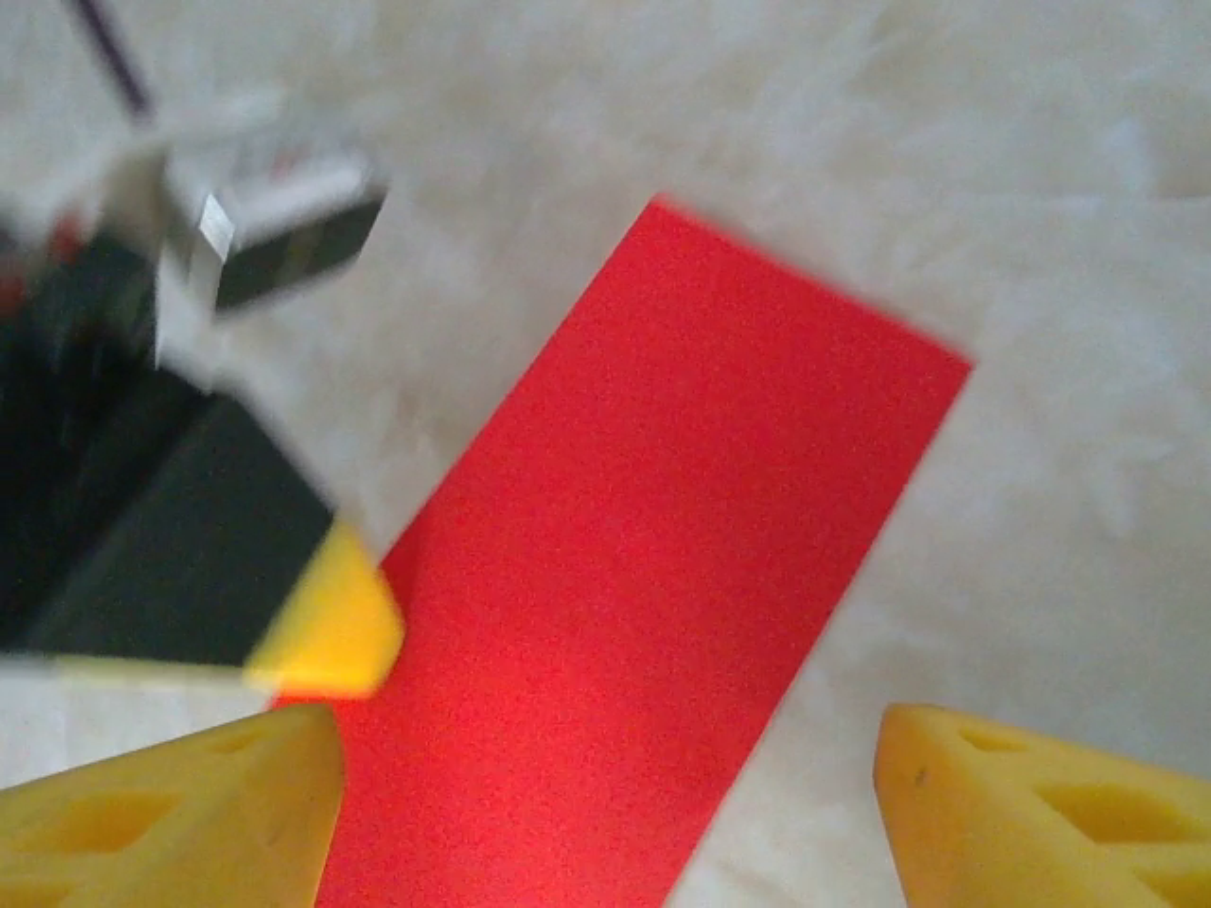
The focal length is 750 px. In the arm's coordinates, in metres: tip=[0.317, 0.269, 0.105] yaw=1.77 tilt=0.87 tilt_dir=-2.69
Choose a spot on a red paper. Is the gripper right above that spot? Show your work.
Red paper: pixel (625, 572)
Spot straight below the gripper: (718, 750)
Gap right in the image ≈ -0.022 m
Gap up in the image ≈ 0.044 m
Image right, in the arm's axes = (cos(yaw), sin(yaw)) = (cos(1.77), sin(1.77)) = (-0.198, 0.980)
Image up, in the arm's axes = (-sin(yaw), cos(yaw)) = (-0.980, -0.198)
Move = gap right * image right + gap up * image up = -0.022 * (-0.198, 0.980) + 0.044 * (-0.980, -0.198) = (-0.039, -0.030) m
New position = tip + move = (0.317, 0.269) + (-0.039, -0.030) = (0.278, 0.239) m
Distance to move = sqrt((-0.039)^2 + (-0.030)^2) = 0.049 m
Lined up (within 0.02 m)? 0.049 >= 0.02, so no
